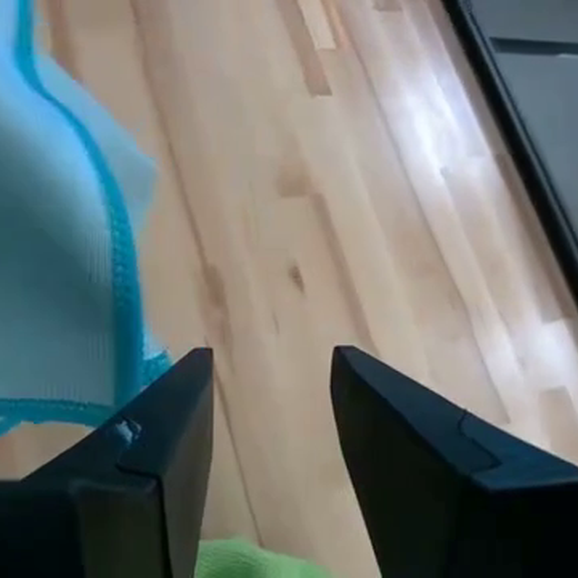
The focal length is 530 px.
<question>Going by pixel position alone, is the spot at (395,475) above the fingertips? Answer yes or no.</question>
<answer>No.</answer>
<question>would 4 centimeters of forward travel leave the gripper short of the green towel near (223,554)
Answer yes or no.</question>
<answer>Yes.</answer>
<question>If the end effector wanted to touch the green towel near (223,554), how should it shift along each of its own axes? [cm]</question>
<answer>1.6 centimeters to the left; 13.9 centimeters down; 8.2 centimeters forward.</answer>
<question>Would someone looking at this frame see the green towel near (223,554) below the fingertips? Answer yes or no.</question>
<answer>Yes.</answer>
